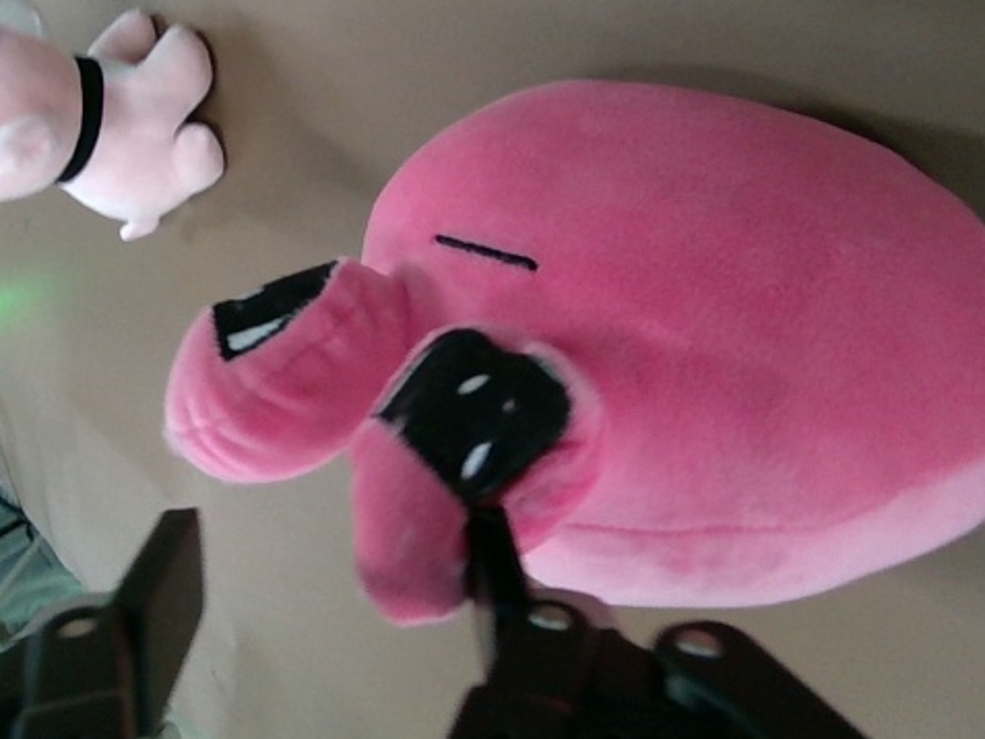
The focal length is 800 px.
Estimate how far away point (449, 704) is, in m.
0.506
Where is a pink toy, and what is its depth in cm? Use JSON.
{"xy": [676, 323], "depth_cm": 19.0}
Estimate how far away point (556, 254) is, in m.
0.199
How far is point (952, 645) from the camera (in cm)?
27.8
